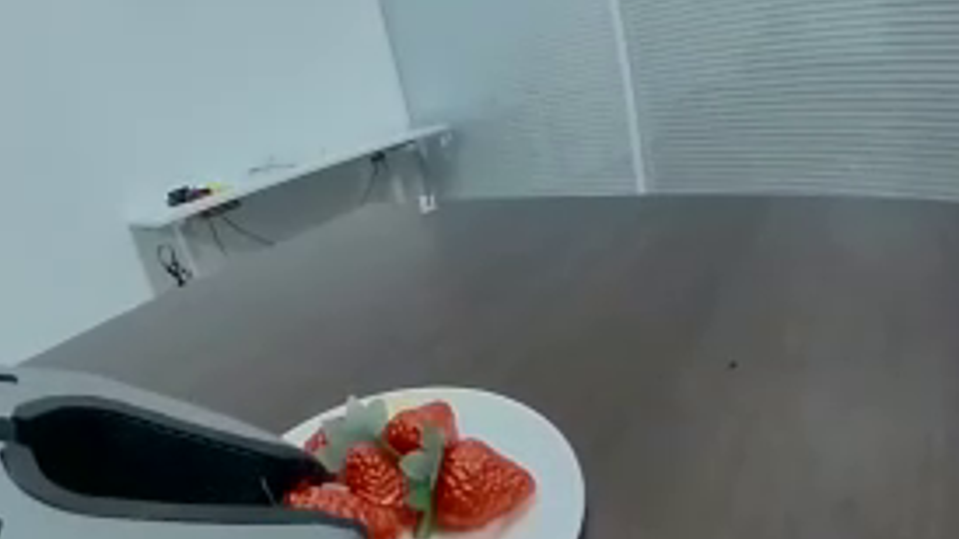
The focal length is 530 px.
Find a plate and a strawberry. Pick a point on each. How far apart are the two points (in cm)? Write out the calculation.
Plate: pixel (537, 537), depth ≈ 16.8 cm
Strawberry: pixel (481, 484), depth ≈ 17.4 cm
Difference in the image plane ≈ 2.5 cm
Depth difference = 17.4 - 16.8 = 0.6 cm
Straight-line distance = √(difference in the image plane² + depth difference²) = √(2.5² + 0.6²) = 2.6 cm
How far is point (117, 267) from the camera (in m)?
1.898
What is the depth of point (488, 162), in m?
2.085
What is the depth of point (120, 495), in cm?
14.5
